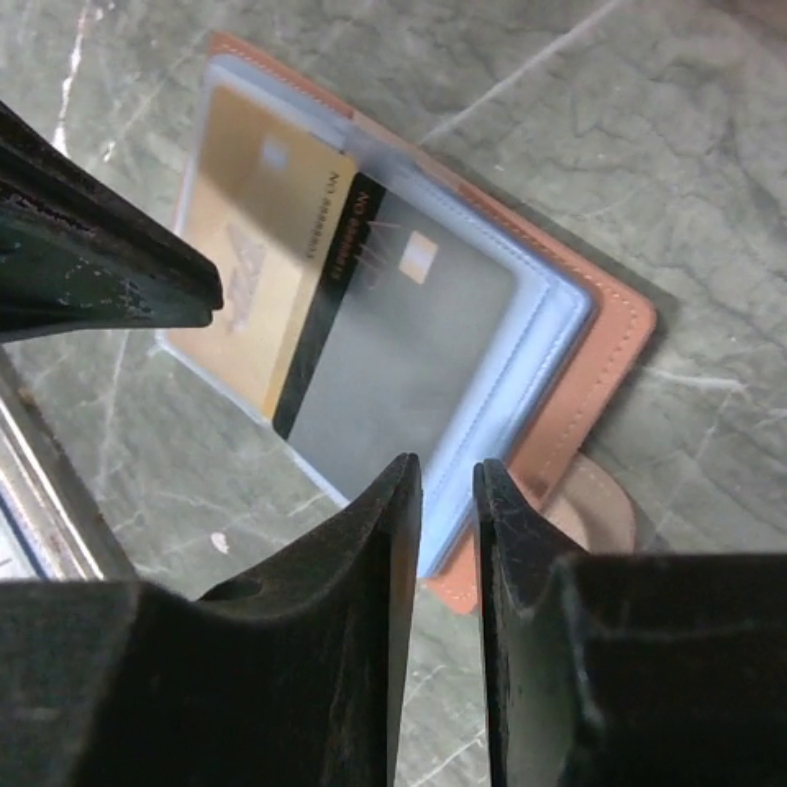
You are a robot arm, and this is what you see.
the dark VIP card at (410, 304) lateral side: left
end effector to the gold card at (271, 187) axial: 0.07 m
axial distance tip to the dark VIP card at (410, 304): 0.04 m
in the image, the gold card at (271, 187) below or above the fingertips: above
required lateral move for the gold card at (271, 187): left
